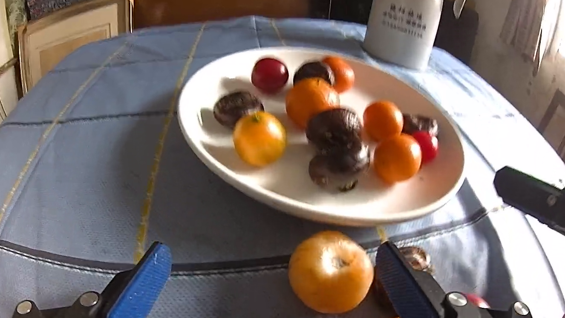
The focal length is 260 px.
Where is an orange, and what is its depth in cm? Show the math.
Position in the image: (310, 97)
Edge pixels: (287, 114), (330, 85)
Apparent size = √((330 − 287)² + (114 − 85)²) = 52 px
Real size ≈ 4.4 cm
Distance = focal length × real size / apparent size = 260 × 4.4 / 52 = 22.0 cm
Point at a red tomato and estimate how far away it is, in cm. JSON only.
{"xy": [426, 141], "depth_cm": 19.0}
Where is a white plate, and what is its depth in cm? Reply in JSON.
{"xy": [282, 185], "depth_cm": 17.7}
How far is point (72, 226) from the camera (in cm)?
14.6
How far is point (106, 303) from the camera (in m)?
0.063
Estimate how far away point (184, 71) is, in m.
0.325
